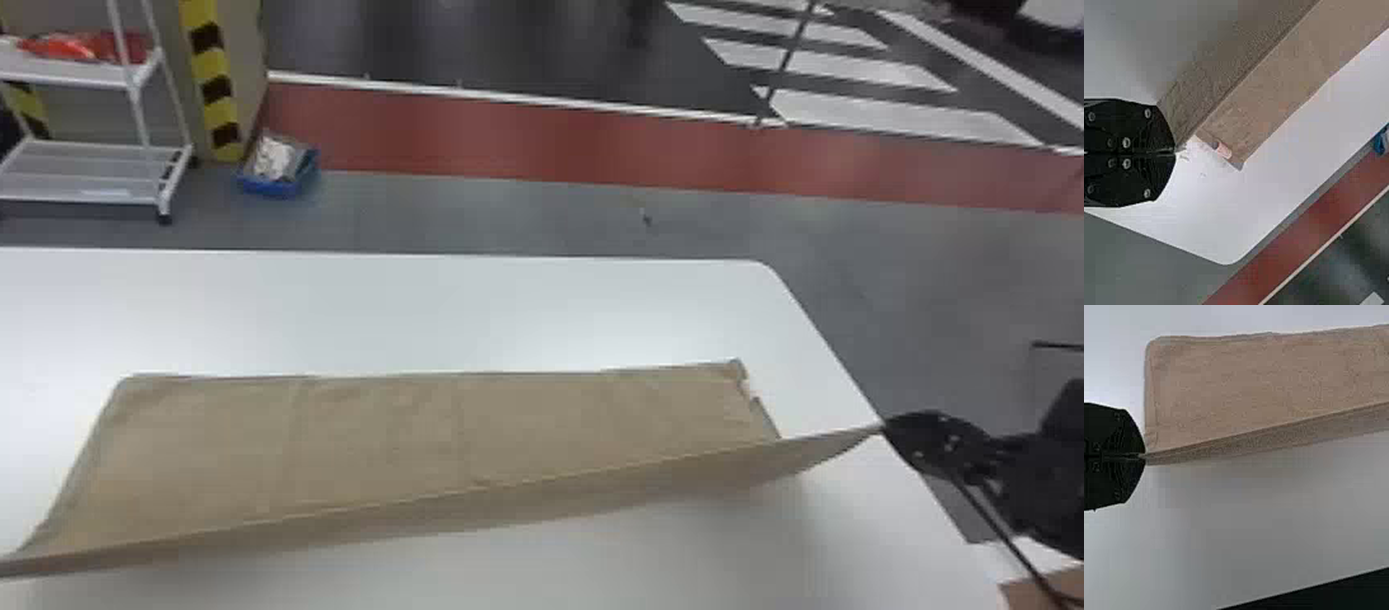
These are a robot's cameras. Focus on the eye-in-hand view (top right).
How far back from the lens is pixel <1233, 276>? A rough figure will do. Pixel <1233, 276> sits about 2.3m away.
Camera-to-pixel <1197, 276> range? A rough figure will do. 2.1m.
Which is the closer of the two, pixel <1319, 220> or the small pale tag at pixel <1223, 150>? Going with the small pale tag at pixel <1223, 150>.
